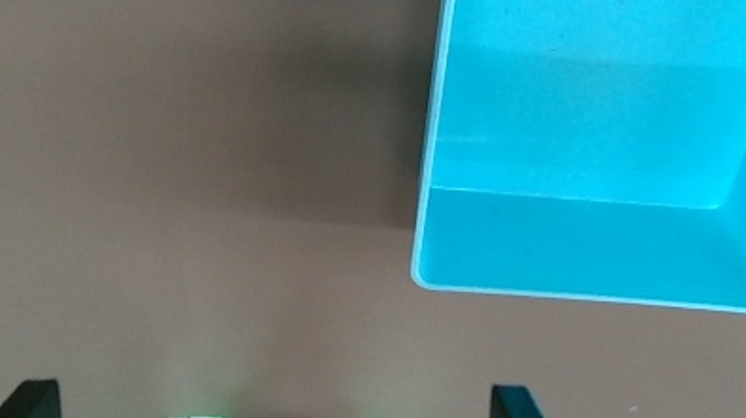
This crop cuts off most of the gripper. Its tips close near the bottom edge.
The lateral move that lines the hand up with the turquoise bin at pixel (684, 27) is 23.9 centimetres to the right.
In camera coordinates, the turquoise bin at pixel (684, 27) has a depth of 46.1 centimetres.
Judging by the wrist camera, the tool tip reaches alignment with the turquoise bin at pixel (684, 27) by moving up.
